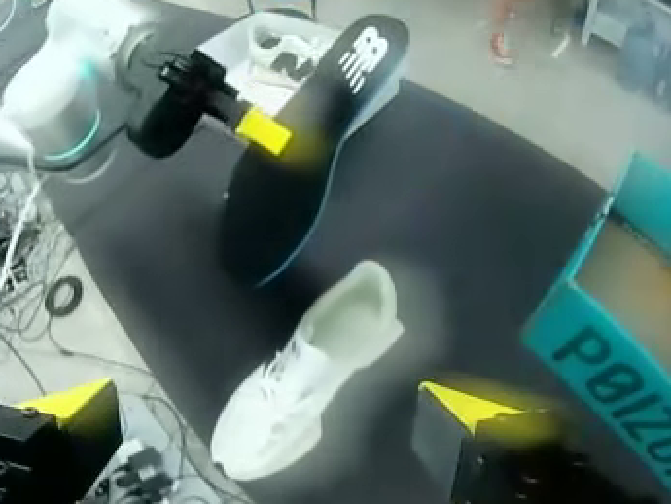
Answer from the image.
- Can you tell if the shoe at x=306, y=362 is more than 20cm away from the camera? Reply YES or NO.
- YES
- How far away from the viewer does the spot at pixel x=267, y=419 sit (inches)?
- The depth is 15.1in.
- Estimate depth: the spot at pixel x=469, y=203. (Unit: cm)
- The camera is 61.7cm from the spot at pixel x=469, y=203.
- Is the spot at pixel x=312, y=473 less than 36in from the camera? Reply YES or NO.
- YES
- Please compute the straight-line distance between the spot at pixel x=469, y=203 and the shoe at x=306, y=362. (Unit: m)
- It's about 0.388m.
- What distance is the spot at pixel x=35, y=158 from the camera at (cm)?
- 41.2cm from the camera.
